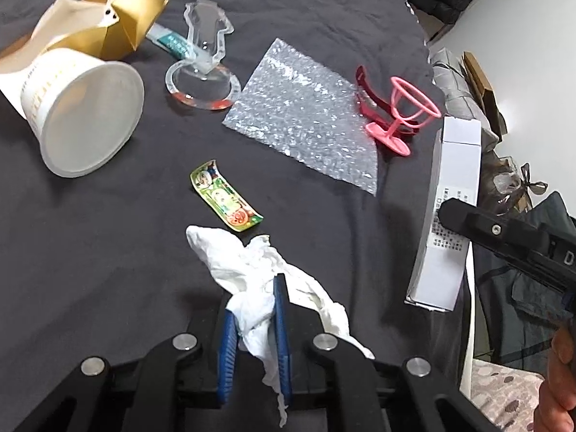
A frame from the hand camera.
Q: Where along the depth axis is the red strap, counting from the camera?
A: Maybe 28.4 centimetres.
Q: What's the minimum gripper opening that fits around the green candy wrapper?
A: That'd be about 1.9 centimetres.
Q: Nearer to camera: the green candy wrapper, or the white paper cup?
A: The white paper cup is nearer.
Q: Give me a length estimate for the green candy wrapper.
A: Around 5.1 centimetres, longest side.
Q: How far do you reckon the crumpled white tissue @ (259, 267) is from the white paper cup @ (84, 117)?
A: They're about 11.6 centimetres apart.
